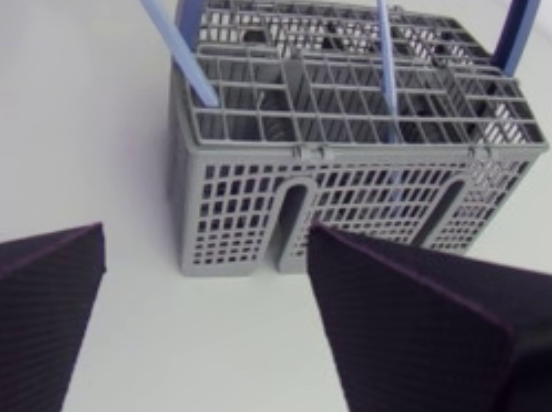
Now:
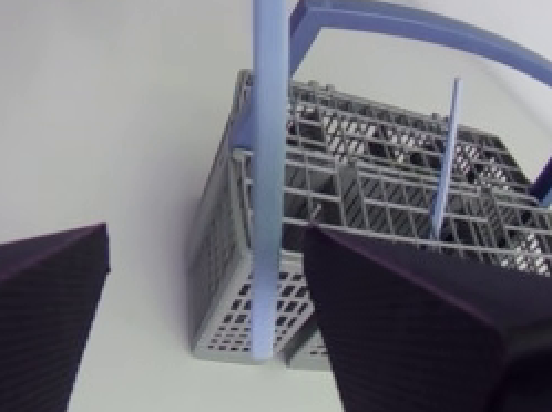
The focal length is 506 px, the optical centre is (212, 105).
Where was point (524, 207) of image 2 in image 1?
[486, 77]
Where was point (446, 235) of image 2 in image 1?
[402, 110]
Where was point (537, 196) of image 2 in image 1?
[498, 65]
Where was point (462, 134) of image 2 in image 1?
[411, 17]
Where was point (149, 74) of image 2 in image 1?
[111, 26]
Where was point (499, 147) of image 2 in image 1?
[455, 26]
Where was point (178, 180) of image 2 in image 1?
[150, 116]
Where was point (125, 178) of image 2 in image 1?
[99, 123]
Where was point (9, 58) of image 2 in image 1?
out of view
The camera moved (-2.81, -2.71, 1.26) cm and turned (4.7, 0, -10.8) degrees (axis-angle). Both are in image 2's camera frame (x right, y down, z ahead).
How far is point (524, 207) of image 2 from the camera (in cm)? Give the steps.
In image 1: (486, 77)
Lens distortion: too large to triangulate
Depth ≈ 28.0 cm
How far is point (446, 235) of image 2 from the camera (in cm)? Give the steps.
In image 1: (402, 110)
Lens distortion: too large to triangulate
Depth ≈ 24.9 cm
